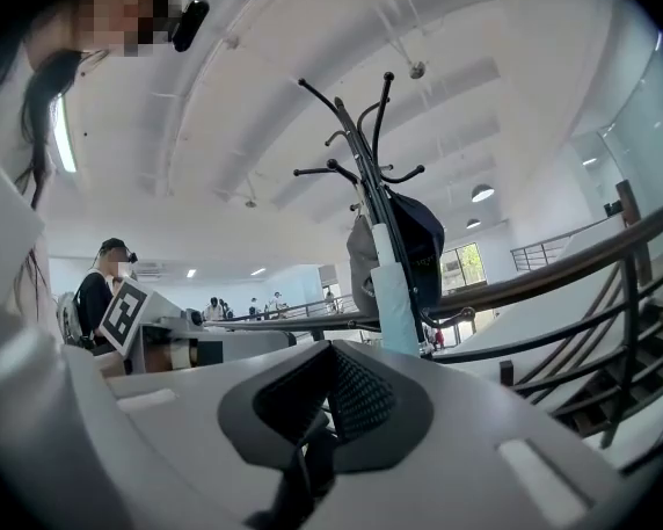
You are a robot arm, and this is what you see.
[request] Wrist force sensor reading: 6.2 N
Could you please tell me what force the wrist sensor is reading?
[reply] 6.2 N
[request] Which is the more faraway one, the point at <311, 281> or the point near <395, 300>?
[reply] The point at <311, 281>
[request] In terms of distance to the camera, which is greater: the point at <249, 244> or the point at <407, 161>?
[reply] The point at <249, 244>
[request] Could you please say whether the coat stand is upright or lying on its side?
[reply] The coat stand is upright.
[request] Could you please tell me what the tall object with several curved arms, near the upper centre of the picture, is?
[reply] It is a coat rack.
[request] What is the range offset of the point at <333, 155> behind the point at <400, 179>, in m?
[reply] 2.55 m
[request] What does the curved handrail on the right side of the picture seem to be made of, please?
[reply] The handrail seems to be made of dark wood.
